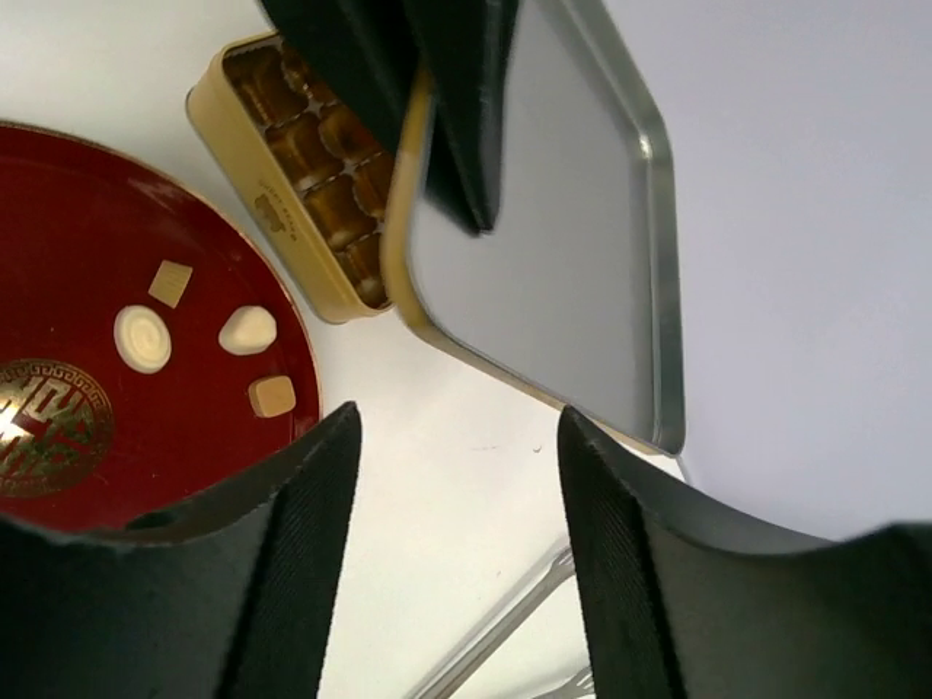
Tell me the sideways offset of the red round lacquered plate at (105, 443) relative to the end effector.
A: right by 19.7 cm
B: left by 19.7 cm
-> B
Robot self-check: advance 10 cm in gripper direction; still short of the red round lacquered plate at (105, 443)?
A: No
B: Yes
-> A
